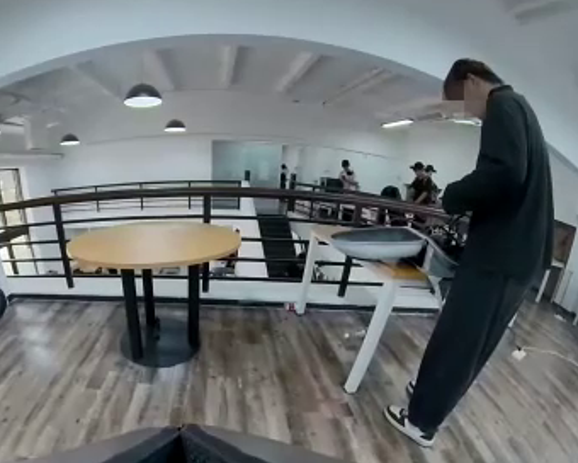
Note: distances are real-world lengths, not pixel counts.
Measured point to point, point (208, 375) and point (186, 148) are 6.37 meters apart.
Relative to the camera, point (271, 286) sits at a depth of 2.41 meters.
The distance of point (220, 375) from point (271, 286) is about 1.19 meters.
